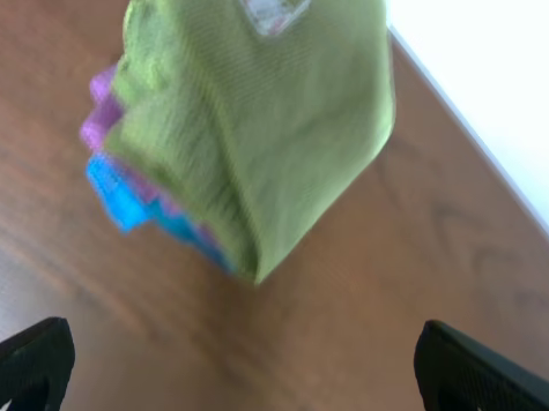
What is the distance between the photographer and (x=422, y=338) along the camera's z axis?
9.7cm

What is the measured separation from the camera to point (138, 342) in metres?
0.264

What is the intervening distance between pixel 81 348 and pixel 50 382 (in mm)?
190

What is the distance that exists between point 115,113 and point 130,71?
0.082 ft

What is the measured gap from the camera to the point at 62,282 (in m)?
0.237

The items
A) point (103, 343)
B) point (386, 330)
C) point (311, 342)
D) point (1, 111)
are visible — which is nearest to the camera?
point (1, 111)

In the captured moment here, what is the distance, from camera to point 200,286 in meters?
0.287

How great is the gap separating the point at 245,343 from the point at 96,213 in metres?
0.159

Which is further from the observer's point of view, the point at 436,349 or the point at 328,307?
the point at 328,307

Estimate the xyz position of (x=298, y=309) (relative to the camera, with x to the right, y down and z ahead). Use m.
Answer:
(0.021, 0.092, 0.335)

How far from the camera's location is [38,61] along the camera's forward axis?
22.4cm

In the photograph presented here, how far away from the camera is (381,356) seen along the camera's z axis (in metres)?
0.390

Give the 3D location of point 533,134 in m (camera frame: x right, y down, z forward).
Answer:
(0.278, -0.077, 0.429)

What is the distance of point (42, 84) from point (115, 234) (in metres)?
0.108

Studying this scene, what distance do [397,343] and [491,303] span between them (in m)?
0.162

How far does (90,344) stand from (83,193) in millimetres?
105

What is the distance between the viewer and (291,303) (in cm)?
33.1

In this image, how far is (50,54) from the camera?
227 millimetres

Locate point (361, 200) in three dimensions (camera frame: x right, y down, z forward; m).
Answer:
(0.082, -0.005, 0.366)

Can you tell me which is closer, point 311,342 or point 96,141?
point 96,141

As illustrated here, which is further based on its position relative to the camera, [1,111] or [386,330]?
[386,330]

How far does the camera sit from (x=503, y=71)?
38.1cm

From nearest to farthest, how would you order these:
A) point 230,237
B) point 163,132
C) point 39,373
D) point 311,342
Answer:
point 39,373 < point 163,132 < point 230,237 < point 311,342
